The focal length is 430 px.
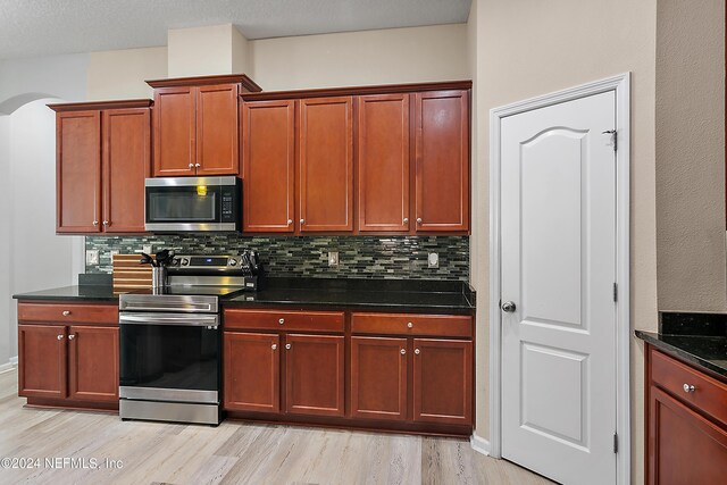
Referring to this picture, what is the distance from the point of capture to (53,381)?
3166 millimetres

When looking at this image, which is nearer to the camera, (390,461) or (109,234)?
(390,461)

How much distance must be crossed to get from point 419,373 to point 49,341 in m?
2.70

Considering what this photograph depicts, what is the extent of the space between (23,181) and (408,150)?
3980 mm

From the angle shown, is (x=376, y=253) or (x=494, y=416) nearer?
(x=494, y=416)

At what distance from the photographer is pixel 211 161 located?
10.8ft

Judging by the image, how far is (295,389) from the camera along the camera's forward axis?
2898 mm

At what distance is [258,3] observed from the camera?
3.11 m

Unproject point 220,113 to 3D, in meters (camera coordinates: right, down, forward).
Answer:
(-1.08, -0.98, 3.29)

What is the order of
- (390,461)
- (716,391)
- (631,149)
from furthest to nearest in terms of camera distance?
(390,461)
(631,149)
(716,391)

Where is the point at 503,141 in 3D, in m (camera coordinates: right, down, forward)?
(0.82, -0.59, 2.53)

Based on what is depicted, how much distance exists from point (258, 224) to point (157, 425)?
1555 mm

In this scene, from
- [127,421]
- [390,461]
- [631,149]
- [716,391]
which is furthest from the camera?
[127,421]

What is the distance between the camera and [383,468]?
2.44m

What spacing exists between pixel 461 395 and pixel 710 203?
5.49 feet

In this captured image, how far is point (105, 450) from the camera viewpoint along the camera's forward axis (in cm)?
263

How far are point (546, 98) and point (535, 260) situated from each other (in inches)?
34.5

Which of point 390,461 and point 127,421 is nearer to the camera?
point 390,461

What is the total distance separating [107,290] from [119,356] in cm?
71

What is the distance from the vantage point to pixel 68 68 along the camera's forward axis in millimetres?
3928

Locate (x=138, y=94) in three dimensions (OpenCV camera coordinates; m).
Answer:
(-1.98, -1.30, 3.81)

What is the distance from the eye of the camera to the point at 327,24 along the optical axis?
339 cm

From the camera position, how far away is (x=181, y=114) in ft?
10.9
